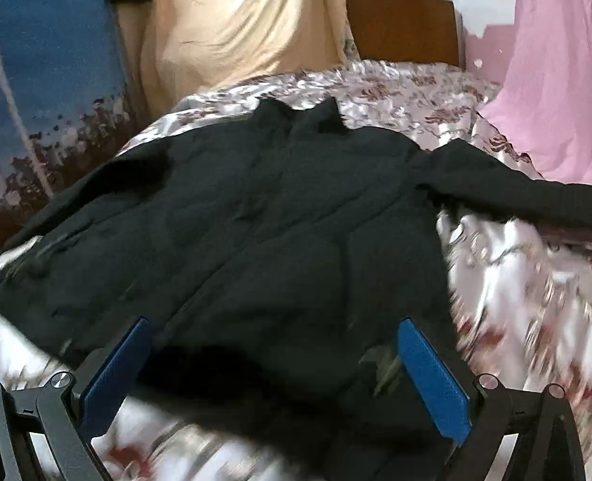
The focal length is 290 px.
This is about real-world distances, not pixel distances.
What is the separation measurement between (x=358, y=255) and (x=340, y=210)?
0.352ft

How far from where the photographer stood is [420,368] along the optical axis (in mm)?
88

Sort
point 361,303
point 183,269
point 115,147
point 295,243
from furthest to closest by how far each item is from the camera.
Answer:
point 115,147 > point 295,243 > point 183,269 > point 361,303

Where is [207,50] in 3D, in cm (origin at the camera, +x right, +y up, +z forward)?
(-43.5, 97.7, 122.0)

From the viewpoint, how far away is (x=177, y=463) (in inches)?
4.97

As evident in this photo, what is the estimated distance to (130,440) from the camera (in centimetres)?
13.3

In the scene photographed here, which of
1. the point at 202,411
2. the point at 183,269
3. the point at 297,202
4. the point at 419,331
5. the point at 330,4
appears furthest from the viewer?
the point at 330,4

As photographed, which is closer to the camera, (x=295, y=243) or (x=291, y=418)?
(x=291, y=418)

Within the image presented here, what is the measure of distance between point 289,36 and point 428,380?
157.6 centimetres

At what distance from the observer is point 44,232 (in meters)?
0.373

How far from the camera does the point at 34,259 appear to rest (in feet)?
0.800

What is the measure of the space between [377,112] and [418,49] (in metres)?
1.181

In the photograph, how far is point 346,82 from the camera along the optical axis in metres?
1.162

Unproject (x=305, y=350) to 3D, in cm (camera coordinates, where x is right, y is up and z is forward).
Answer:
(0.7, -7.7, 19.6)

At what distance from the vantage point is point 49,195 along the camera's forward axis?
81.2 cm

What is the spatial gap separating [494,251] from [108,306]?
16.12 inches

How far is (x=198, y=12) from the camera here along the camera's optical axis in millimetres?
1211

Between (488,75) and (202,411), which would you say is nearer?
(202,411)

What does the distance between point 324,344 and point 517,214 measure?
0.312m

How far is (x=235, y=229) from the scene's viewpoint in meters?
0.369

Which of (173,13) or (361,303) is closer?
(361,303)

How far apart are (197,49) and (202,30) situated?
0.458 feet

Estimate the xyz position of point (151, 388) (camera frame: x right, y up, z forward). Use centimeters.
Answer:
(-9.5, -10.0, 16.0)
